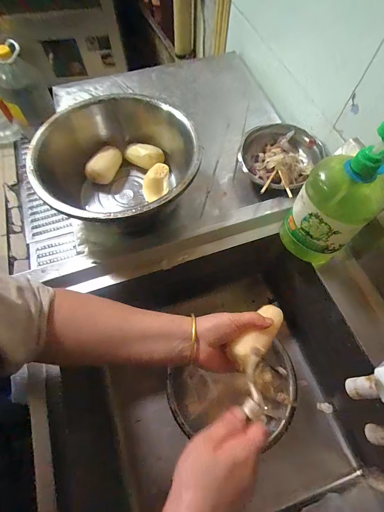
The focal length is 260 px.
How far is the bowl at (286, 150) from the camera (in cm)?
64.2
